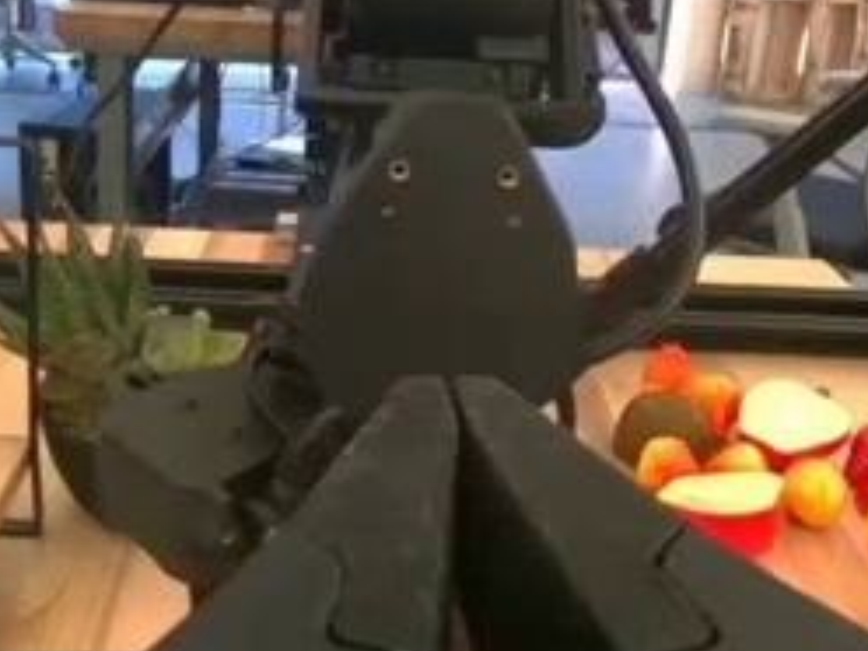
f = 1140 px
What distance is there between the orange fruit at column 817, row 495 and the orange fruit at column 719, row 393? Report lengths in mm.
91

